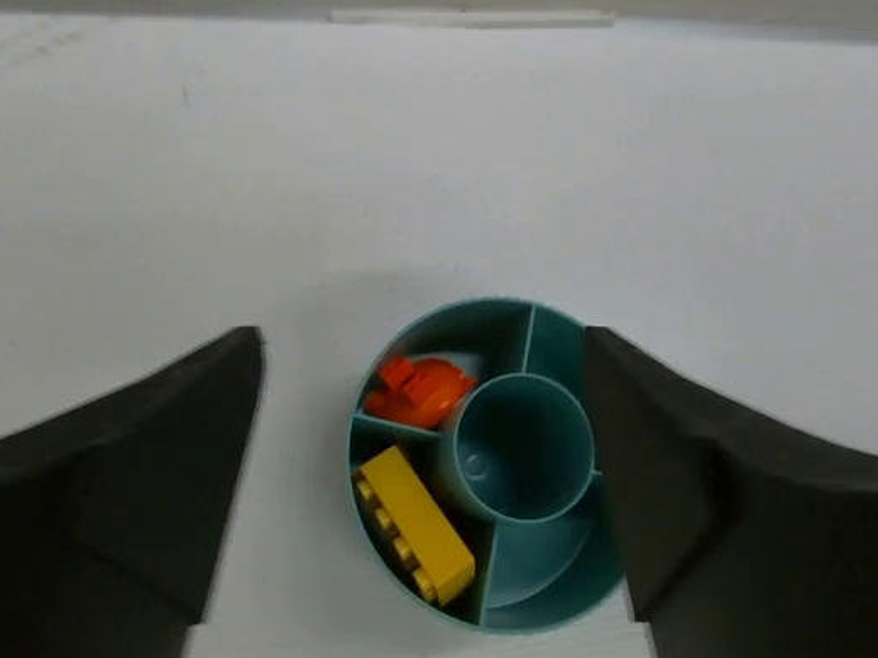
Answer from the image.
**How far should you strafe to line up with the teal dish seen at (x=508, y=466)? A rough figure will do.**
0.04 m to the right

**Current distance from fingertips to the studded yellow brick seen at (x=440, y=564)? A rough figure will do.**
0.16 m

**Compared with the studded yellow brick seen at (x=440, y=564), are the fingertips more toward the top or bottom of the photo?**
top

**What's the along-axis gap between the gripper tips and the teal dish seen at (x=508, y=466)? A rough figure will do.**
0.06 m

